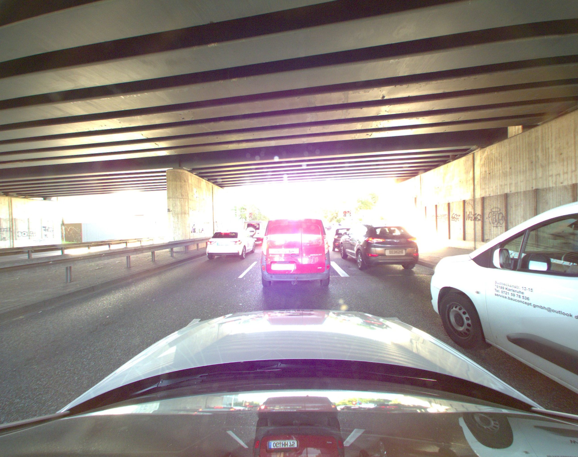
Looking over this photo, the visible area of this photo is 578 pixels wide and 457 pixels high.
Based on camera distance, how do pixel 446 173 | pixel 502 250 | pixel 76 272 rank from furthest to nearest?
pixel 446 173 > pixel 76 272 > pixel 502 250

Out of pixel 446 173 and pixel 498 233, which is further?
pixel 446 173

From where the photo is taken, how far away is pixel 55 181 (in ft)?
52.2

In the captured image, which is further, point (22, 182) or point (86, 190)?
point (86, 190)

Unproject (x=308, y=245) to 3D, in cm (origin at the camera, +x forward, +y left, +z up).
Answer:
(521, -36, -44)

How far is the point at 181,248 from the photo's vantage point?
40.9 ft

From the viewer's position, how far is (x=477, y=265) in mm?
2520

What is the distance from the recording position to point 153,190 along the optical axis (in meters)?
21.1

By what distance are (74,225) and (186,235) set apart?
25561 millimetres

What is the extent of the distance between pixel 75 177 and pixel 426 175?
24.4m

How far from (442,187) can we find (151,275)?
1474cm

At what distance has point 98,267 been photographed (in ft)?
24.9

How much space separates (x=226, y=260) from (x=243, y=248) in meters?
0.96

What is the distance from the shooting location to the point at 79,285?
519cm

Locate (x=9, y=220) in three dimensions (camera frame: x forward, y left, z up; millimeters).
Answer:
(19652, 25762, 598)

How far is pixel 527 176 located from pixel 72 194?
33723 millimetres

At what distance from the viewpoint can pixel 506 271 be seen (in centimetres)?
216

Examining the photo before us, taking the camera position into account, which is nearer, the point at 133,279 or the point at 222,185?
the point at 133,279

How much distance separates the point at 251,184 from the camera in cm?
1966

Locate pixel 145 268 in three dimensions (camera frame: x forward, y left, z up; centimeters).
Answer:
(752, 512, -141)

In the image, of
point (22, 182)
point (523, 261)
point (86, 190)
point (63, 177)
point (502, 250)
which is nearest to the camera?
point (523, 261)

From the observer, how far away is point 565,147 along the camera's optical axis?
674 centimetres

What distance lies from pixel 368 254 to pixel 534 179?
21.7 ft
